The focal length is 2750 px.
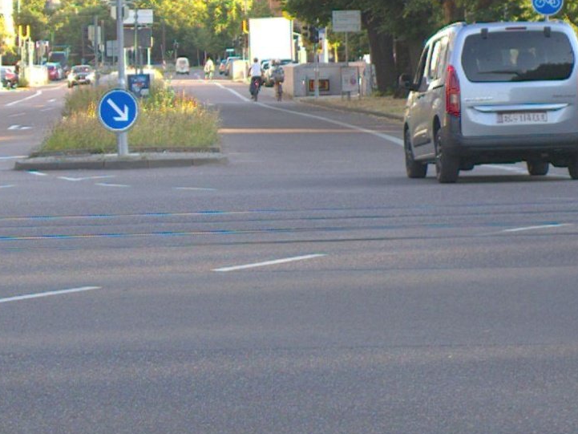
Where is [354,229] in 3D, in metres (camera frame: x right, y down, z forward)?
(0.57, 0.11, 24.13)

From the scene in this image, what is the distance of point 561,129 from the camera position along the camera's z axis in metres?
31.0

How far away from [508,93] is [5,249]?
9.76m

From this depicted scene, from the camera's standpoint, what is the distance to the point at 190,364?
14433 millimetres

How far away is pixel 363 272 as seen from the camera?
19618 mm

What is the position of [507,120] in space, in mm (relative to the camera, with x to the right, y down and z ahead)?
(2443, -1075, 30931)

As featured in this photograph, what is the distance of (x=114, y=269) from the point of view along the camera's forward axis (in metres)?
20.3

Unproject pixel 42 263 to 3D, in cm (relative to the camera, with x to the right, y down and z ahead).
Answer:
(-186, 35, 2061)

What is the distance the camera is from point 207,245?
2269 cm

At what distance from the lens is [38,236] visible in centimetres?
2428

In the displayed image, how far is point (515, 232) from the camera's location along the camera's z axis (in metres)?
23.1

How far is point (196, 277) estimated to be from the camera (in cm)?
1947

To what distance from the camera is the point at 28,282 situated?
1915 cm
